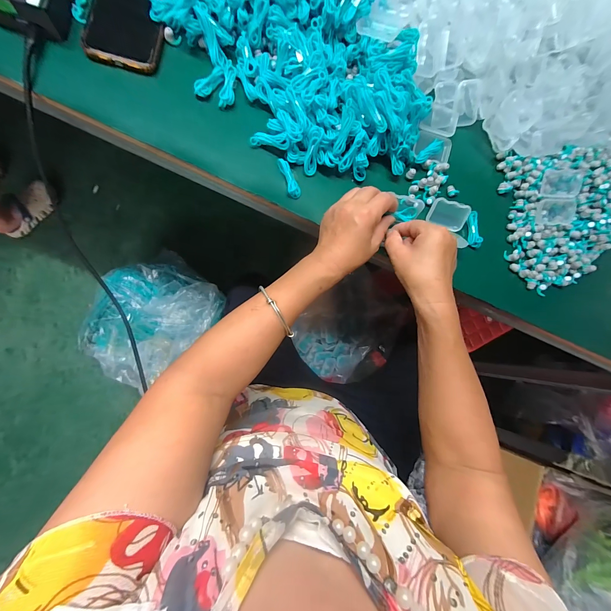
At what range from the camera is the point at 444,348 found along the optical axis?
0.926ft

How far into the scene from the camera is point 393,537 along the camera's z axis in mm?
206

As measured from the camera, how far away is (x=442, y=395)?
28.9 cm

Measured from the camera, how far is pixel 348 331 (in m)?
0.758

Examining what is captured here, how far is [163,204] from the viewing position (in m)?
1.023

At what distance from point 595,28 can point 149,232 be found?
124.4 cm

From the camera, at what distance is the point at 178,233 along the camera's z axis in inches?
41.34

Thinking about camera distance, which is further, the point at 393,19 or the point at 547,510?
the point at 547,510

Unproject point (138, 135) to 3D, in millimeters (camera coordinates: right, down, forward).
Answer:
(-196, -200, 309)

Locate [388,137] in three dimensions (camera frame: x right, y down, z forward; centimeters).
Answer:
(11.0, -22.0, 34.5)

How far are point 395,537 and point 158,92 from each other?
0.523 m

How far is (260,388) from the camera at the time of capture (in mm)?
432

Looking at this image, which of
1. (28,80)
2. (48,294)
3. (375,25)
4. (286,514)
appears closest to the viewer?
(286,514)

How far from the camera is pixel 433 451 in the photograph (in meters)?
0.298

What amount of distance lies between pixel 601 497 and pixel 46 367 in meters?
1.653

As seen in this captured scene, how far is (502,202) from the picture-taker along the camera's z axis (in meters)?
0.414

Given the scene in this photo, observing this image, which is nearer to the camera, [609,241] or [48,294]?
[609,241]

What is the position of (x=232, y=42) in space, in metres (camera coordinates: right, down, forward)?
(-0.093, -0.336, 0.336)

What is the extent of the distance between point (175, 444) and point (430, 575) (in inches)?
8.02

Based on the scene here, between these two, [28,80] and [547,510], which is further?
[547,510]

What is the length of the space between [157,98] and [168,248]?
2.623ft

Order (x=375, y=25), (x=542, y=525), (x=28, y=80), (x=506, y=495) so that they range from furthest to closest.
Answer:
(x=542, y=525)
(x=375, y=25)
(x=28, y=80)
(x=506, y=495)

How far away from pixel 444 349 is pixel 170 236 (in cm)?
107.0
